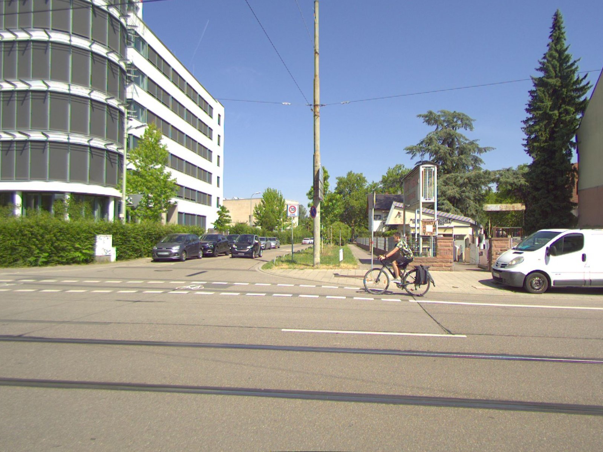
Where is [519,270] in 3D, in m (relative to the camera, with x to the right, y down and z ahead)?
(6.71, 1.32, 11.20)

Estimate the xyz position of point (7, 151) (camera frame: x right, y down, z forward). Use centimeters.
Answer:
(-1866, -453, 2426)

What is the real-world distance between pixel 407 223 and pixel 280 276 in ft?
68.9

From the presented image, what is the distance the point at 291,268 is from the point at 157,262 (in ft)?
22.9

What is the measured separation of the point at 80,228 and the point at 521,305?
18228 mm

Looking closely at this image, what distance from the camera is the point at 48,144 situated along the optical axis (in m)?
24.2

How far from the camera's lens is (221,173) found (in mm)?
59939

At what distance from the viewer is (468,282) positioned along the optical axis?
41.1ft

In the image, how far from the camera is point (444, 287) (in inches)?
453

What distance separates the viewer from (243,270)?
1526 centimetres

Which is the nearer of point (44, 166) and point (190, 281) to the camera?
point (190, 281)

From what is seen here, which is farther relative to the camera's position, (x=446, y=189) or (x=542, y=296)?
(x=446, y=189)

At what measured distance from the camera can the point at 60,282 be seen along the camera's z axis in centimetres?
1164

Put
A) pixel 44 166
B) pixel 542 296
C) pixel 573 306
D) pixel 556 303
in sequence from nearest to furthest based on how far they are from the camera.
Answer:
pixel 573 306
pixel 556 303
pixel 542 296
pixel 44 166

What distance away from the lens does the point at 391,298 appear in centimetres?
934

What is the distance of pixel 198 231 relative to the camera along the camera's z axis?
97.8 feet

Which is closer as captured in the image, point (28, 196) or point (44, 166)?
point (44, 166)

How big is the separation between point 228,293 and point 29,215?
12704 mm

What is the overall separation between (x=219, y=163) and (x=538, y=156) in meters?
43.7

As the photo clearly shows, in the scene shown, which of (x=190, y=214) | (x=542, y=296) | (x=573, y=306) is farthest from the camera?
(x=190, y=214)

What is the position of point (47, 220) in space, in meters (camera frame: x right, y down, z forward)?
(-11.32, -0.22, 16.92)

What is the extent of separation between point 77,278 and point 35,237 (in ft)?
19.8

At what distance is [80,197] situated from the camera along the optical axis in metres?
25.8
